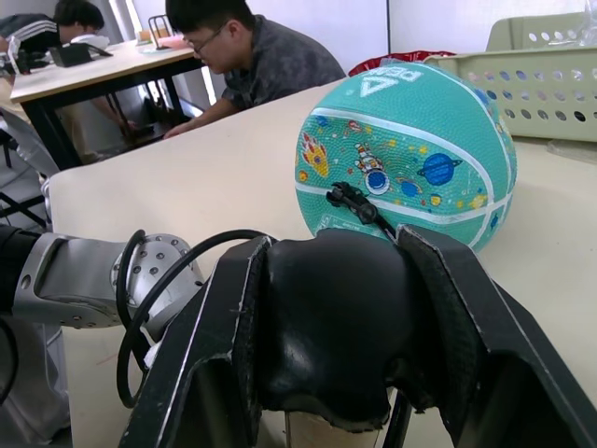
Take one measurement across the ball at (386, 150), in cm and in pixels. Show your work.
Real size ~ 16.3 cm
Edge pixels: (298, 142), (516, 163)
Size in the image = sqrt((516 - 298)**2 + (163 - 142)**2) = 219 px
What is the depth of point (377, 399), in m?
0.061
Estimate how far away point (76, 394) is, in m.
0.279
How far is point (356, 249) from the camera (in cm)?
8.0
